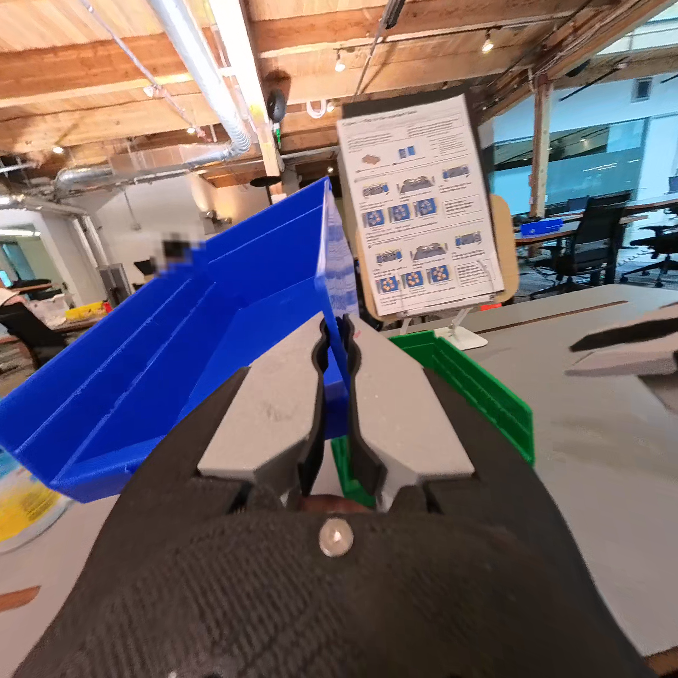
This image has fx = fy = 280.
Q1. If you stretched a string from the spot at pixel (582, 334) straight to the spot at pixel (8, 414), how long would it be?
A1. Approximately 89.2 centimetres.

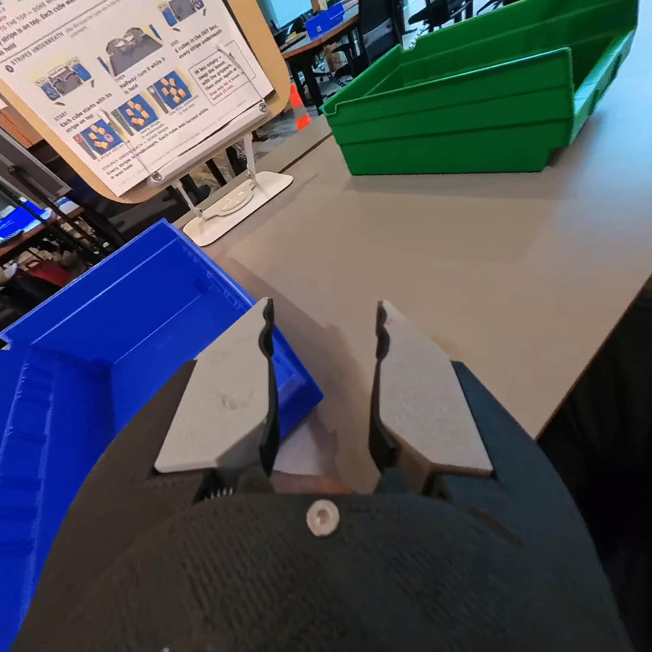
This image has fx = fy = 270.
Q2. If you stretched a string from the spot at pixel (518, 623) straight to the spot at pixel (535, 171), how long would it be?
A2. Approximately 37.9 centimetres.

